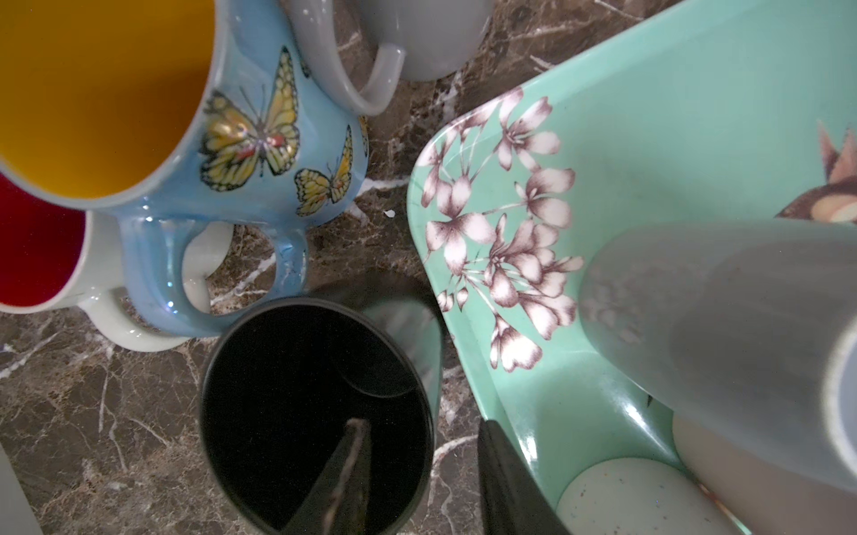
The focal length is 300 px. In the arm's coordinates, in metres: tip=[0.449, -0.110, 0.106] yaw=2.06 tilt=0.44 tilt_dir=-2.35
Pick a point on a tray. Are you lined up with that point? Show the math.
Tray: at (696, 138)
Going straight down, the gripper lands at: (425, 436)
Error right in the image ≈ 0.132 m
Error up in the image ≈ 0.110 m
Image right, in the arm's axes = (cos(yaw), sin(yaw)) = (cos(2.06), sin(2.06)) = (-0.470, 0.883)
Image up, in the arm's axes = (-sin(yaw), cos(yaw)) = (-0.883, -0.470)
Move = error right · image right + error up · image up = 0.132 · (-0.470, 0.883) + 0.110 · (-0.883, -0.470) = (-0.159, 0.065) m
Target = tip + move = (0.449, -0.110) + (-0.159, 0.065) = (0.290, -0.045) m
Length of the move = √((-0.159)² + 0.065²) = 0.172 m
Lined up (within 0.02 m)? 0.172 ≥ 0.02, so no
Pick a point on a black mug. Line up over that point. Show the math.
Black mug: at (301, 393)
Going straight down, the gripper lands at: (425, 436)
Error right in the image ≈ -0.068 m
Error up in the image ≈ -0.010 m (measured in the arm's xy plane; from this camera angle, the point appears above the landing spot)
Image right, in the arm's axes = (cos(yaw), sin(yaw)) = (cos(2.06), sin(2.06)) = (-0.470, 0.883)
Image up, in the arm's axes = (-sin(yaw), cos(yaw)) = (-0.883, -0.470)
Move = error right · image right + error up · image up = -0.068 · (-0.470, 0.883) + (-0.010) · (-0.883, -0.470) = (0.041, -0.055) m
Target = tip + move = (0.449, -0.110) + (0.041, -0.055) = (0.490, -0.165) m
Length of the move = √(0.041² + (-0.055)²) = 0.069 m
Lined up already (within 0.02 m)? 0.069 ≥ 0.02, so no
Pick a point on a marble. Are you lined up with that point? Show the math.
Marble: at (93, 417)
Going straight down, the gripper lands at: (425, 436)
Error right in the image ≈ -0.262 m
Error up in the image ≈ -0.059 m (measured in the arm's xy plane; from this camera angle, the point appears above the landing spot)
Image right, in the arm's axes = (cos(yaw), sin(yaw)) = (cos(2.06), sin(2.06)) = (-0.470, 0.883)
Image up, in the arm's axes = (-sin(yaw), cos(yaw)) = (-0.883, -0.470)
Move = error right · image right + error up · image up = -0.262 · (-0.470, 0.883) + (-0.059) · (-0.883, -0.470) = (0.175, -0.204) m
Target = tip + move = (0.449, -0.110) + (0.175, -0.204) = (0.624, -0.314) m
Length of the move = √(0.175² + (-0.204)²) = 0.269 m
Lined up (within 0.02 m)? 0.269 ≥ 0.02, so no
